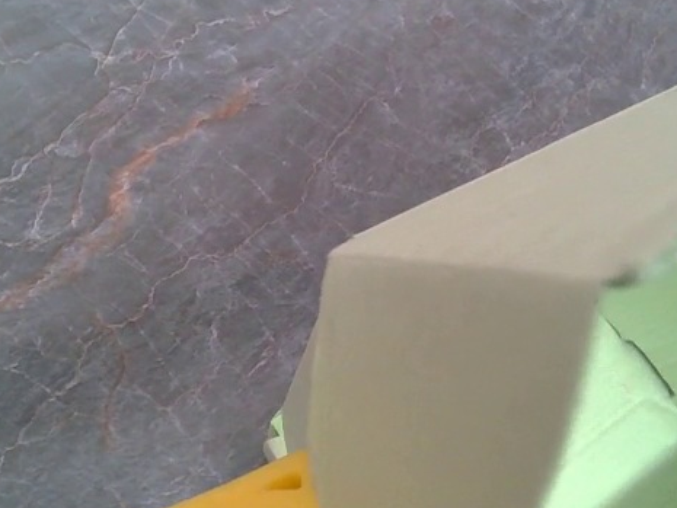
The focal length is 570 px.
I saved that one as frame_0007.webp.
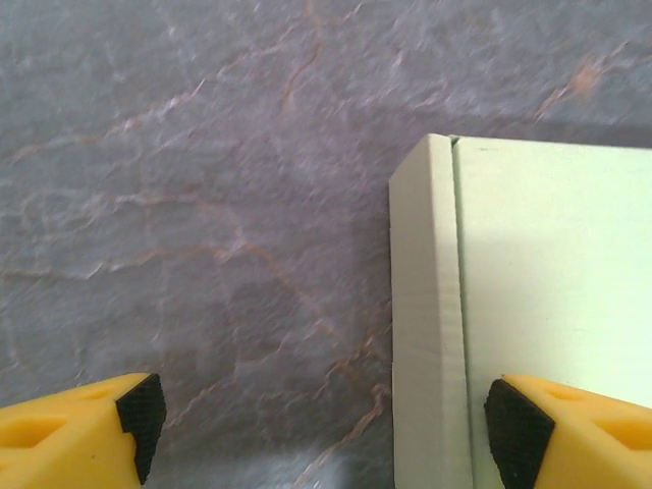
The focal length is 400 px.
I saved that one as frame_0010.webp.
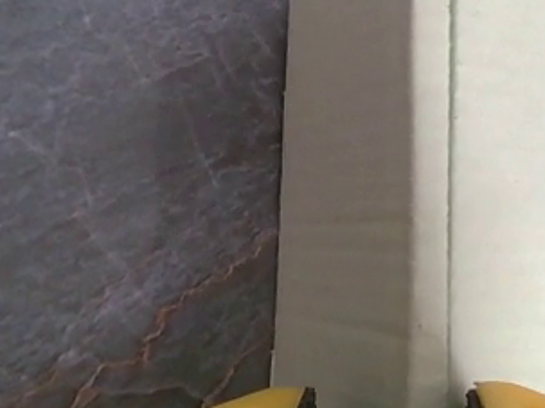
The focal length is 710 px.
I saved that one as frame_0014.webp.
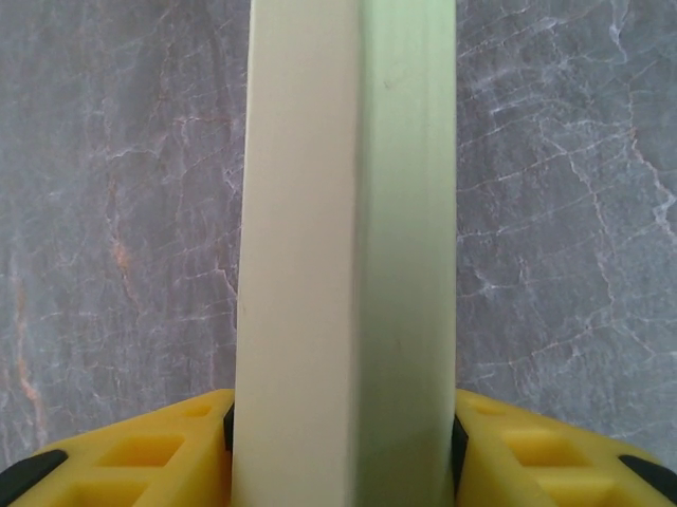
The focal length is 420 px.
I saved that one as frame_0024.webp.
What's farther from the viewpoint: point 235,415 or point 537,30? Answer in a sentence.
It would be point 537,30.
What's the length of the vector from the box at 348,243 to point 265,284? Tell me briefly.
Around 18 mm, point to point.
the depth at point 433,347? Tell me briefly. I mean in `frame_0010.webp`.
102 mm from the camera.
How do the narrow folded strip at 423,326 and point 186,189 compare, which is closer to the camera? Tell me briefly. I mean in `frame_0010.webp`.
Should be the narrow folded strip at 423,326.
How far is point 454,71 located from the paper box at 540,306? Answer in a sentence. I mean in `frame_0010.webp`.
The distance is about 97 mm.
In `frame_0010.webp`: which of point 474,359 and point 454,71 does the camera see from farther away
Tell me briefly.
Point 454,71, by depth.
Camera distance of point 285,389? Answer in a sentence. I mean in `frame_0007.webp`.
I'd say 197 mm.
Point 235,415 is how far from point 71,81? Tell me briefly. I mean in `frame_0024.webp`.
roughly 294 mm
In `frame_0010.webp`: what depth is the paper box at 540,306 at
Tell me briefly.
About 103 mm.
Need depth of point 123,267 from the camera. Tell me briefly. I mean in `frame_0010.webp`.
About 123 mm from the camera.
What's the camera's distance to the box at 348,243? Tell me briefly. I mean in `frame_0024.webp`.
Somewhere near 69 mm.
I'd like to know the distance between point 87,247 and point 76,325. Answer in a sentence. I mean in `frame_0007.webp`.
It's about 29 mm.
